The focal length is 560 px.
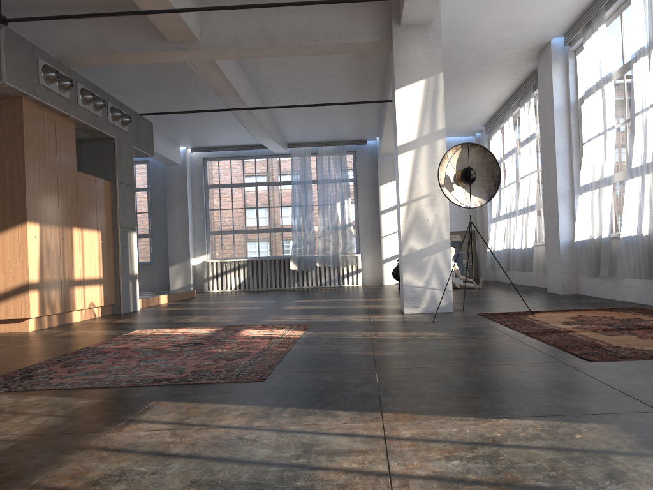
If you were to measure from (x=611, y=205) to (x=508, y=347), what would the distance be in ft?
13.8

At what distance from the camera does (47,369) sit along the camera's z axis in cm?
383

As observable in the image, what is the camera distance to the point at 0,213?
6.48 meters

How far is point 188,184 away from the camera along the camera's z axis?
15558 mm

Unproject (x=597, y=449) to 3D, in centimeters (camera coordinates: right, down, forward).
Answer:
(81, 63, 184)

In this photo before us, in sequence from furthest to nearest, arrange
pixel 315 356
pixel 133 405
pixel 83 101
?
1. pixel 83 101
2. pixel 315 356
3. pixel 133 405

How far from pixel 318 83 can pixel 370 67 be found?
1.22 m

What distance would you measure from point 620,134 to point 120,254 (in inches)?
290

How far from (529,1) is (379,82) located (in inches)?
142

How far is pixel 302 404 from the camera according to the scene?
2586 mm

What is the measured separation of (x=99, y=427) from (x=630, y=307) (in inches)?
229

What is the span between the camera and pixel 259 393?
2.84 meters

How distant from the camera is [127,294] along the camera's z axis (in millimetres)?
8930

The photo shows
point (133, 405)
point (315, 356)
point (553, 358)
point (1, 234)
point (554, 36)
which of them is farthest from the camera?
point (554, 36)

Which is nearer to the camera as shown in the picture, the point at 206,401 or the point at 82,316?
the point at 206,401

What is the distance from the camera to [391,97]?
9.77m

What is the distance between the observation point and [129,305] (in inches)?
354

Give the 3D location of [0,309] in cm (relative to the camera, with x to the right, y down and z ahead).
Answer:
(-401, 60, 647)

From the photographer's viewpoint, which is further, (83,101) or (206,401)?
(83,101)

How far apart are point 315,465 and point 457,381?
1312mm

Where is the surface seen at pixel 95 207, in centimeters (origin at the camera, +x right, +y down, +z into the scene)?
(-369, -73, 818)

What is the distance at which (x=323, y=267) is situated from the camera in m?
15.4

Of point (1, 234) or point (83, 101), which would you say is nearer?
point (1, 234)
